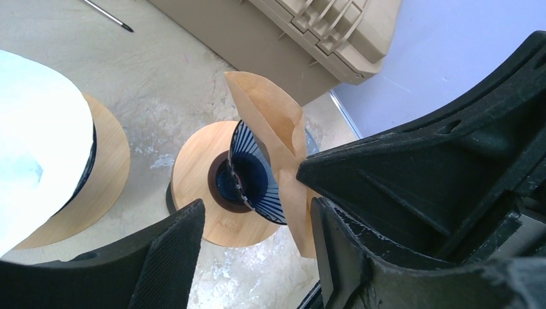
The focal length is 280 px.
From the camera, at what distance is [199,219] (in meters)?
0.138

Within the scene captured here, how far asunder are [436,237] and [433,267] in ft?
0.225

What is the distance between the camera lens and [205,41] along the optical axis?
1.425ft

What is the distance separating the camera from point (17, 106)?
117mm

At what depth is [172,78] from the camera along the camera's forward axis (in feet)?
1.321

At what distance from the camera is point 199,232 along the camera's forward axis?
13.9cm

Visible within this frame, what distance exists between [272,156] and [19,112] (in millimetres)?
118

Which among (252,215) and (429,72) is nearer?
(252,215)

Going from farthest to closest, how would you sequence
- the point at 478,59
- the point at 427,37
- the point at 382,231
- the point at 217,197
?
the point at 427,37 → the point at 478,59 → the point at 217,197 → the point at 382,231

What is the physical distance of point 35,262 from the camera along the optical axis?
27.9 cm

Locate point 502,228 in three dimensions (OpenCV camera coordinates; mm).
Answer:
(76, 24, 92)

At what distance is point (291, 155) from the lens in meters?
0.159

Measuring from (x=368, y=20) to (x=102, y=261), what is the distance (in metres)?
0.338

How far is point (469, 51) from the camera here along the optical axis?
0.424 meters

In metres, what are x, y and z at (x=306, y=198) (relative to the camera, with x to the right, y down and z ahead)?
(0.017, 0.024, 0.162)

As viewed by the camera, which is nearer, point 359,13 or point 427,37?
point 359,13

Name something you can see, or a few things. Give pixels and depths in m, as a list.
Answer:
- dripper (254, 180): 0.278 m
- filter (270, 122): 0.160 m
- round wooden collar (199, 187): 0.241 m

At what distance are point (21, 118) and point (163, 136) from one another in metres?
0.262
